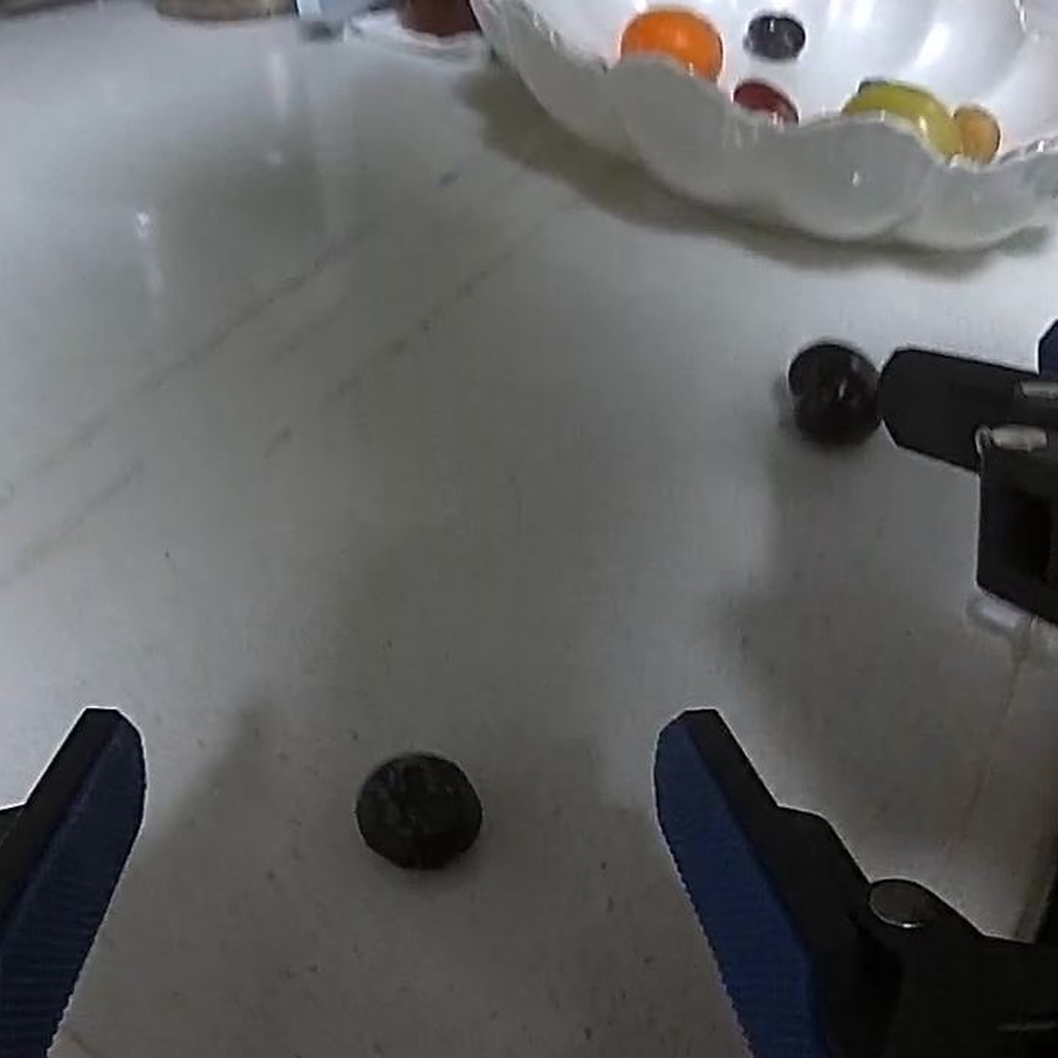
Would the camera flash's light be weaker by the time it reached the small dark knobbly fruit at [777, 33] than at the small rough black fruit at [420, 814]?
A) yes
B) no
Answer: A)
Would the small rough black fruit at [420, 814] need a longer hook than the small dark knobbly fruit at [777, 33] to pull it in to the camera?
A) yes
B) no
Answer: B)
